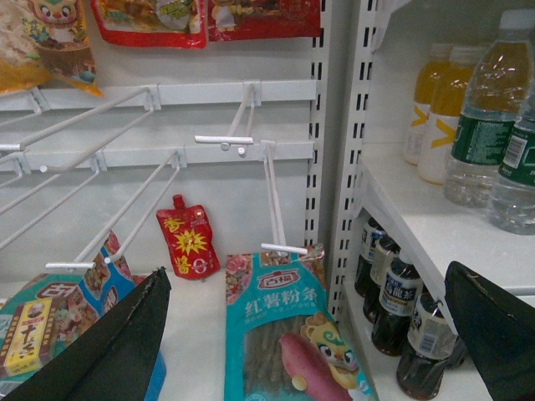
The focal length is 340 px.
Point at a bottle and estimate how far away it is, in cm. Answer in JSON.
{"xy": [502, 75], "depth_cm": 35.8}
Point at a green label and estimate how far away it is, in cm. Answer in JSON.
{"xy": [480, 144], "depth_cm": 39.1}
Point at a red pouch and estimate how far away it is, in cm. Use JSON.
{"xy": [185, 225], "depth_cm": 63.6}
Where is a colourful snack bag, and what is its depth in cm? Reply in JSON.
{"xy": [129, 22], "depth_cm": 43.9}
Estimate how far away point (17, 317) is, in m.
0.330
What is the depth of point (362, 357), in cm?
59.4
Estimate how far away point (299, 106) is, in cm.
55.2
